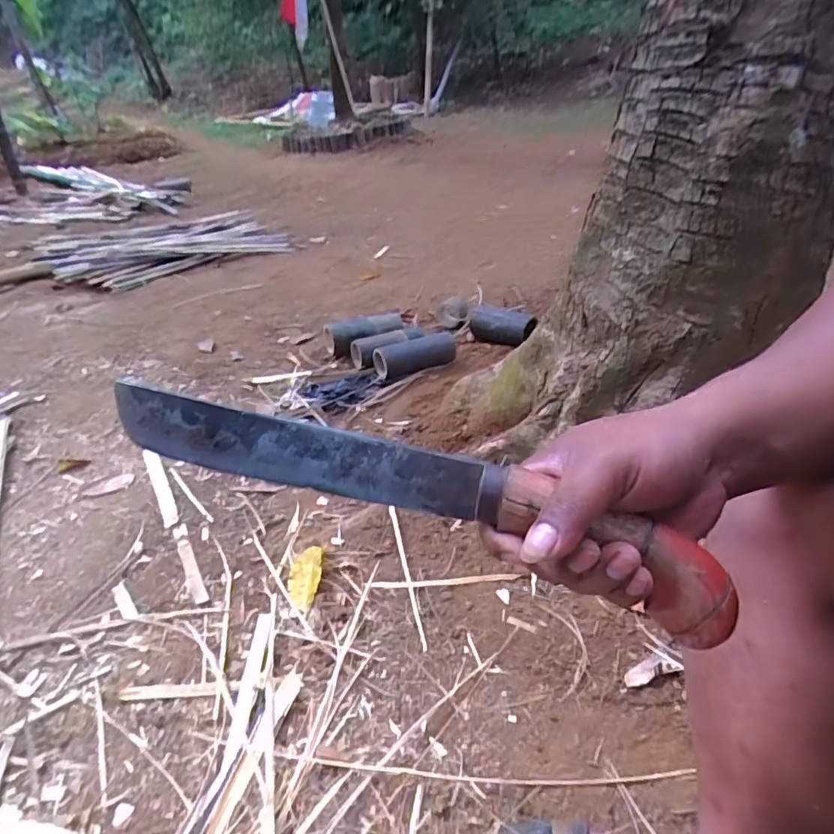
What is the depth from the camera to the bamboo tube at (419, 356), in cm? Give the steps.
Edges: (374, 368), (456, 344)
Real size across the line of sight ≈ 26.3 cm
Size in pixels = √((456 - 374)² + (368 - 344)²) = 85 px
Focal length ≈ 540 px
Distance from the camera = focal length · real size / size in pixels = 540 · 26.3 / 85 = 167.1 cm
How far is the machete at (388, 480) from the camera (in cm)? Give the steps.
Edges: (117, 381), (738, 607)
Real size across the line of sight ≈ 35.7 cm
Size in pixels = √((738 - 117)² + (607 - 381)²) = 661 px
Distance from the camera = focal length · real size / size in pixels = 540 · 35.7 / 661 = 29.2 cm
